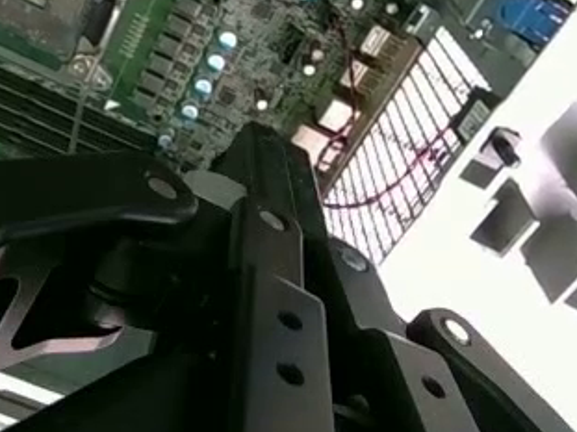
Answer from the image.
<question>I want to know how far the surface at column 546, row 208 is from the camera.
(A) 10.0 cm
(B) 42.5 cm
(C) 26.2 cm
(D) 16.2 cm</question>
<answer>B</answer>
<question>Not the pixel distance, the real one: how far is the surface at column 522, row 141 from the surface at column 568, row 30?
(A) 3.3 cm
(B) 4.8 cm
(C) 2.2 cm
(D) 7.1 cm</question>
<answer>A</answer>
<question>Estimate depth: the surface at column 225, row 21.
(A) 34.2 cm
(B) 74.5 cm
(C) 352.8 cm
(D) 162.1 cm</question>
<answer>A</answer>
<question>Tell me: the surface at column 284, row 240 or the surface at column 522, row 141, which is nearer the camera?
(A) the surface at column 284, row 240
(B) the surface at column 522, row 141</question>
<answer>A</answer>
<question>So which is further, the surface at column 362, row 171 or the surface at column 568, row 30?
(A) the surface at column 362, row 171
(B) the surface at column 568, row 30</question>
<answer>A</answer>
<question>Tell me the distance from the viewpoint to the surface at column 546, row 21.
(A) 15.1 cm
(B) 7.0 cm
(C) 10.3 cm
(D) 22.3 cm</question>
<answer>D</answer>
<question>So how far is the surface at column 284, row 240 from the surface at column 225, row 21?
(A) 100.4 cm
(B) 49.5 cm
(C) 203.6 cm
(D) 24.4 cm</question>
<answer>D</answer>
